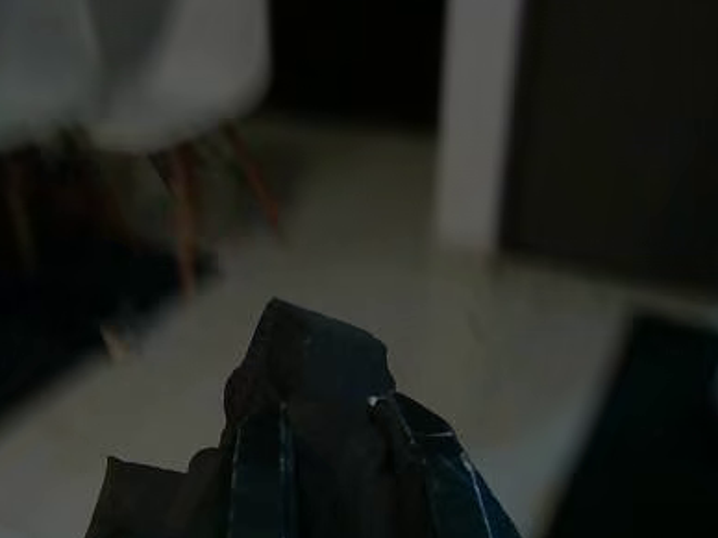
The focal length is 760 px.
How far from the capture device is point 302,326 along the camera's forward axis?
12.4 cm

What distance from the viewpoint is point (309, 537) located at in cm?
8.2

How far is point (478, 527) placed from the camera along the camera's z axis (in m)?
0.074

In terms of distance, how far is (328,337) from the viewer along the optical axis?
0.119m

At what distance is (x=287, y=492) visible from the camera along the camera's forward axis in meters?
0.079

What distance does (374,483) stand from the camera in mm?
86

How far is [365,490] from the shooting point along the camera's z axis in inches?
3.36

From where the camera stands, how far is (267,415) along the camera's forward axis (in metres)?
0.094
